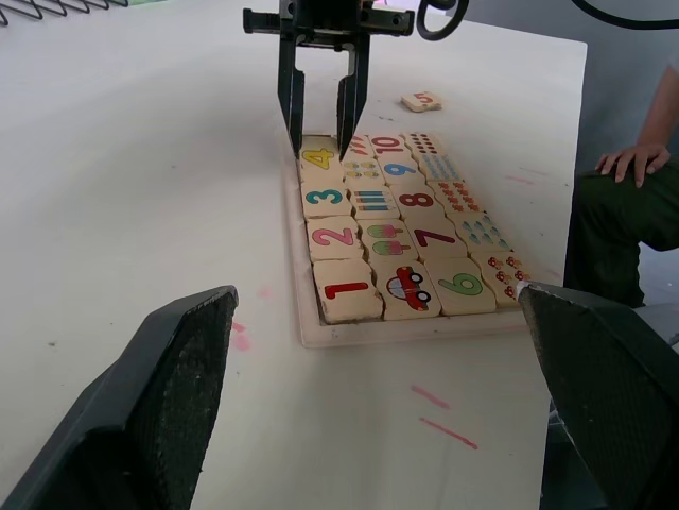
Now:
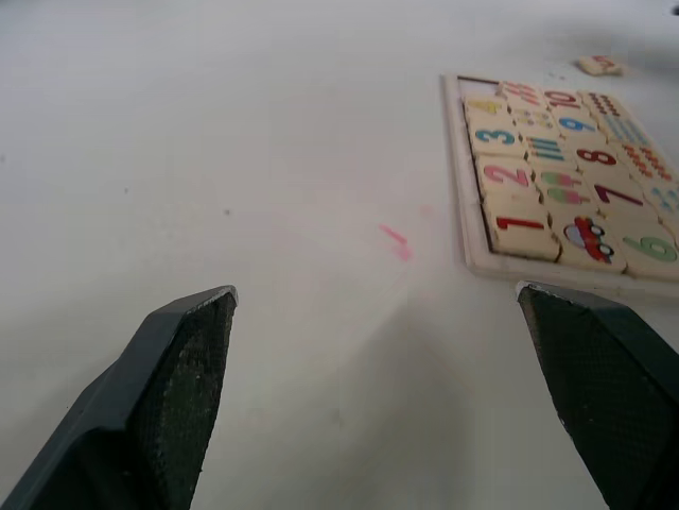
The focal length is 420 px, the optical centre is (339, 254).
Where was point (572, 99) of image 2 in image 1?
[396, 142]
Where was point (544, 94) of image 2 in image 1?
[371, 141]
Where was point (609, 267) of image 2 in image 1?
[426, 313]
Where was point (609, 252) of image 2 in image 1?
[426, 298]
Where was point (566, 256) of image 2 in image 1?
[389, 312]
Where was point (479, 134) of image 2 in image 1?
[309, 197]
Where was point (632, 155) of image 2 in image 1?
[447, 192]
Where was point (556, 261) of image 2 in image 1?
[382, 319]
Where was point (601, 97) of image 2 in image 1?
[421, 136]
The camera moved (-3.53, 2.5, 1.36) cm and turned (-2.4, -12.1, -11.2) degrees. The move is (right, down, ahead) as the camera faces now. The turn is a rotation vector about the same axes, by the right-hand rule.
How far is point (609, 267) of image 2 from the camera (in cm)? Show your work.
In image 1: (426, 313)
Lens distortion: small
Without the rotation = (426, 313) rotated by (2.4, 12.1, 11.2) degrees = (510, 324)
Parallax in x = 510 - 609 = -99 px
Pixels from centre = 510 - 339 = 171 px
Depth = (focal length * move right - pixels from centre * move ahead) / parallax = (420 * (-3.53) - 171 * 1.36) / (-99) = (-1482.6 - 232.56) / (-99) = -1715.16 / (-99) = 17.3 cm
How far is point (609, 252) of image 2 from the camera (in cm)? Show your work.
In image 1: (426, 298)
Lens distortion: small
Without the rotation = (426, 298) rotated by (2.4, 12.1, 11.2) degrees = (514, 309)
Parallax in x = 514 - 609 = -95 px
Pixels from centre = 514 - 339 = 175 px
Depth = (focal length * move right - pixels from centre * move ahead) / parallax = (420 * (-3.53) - 175 * 1.36) / (-95) = (-1482.6 - 238) / (-95) = -1720.6 / (-95) = 18.1 cm
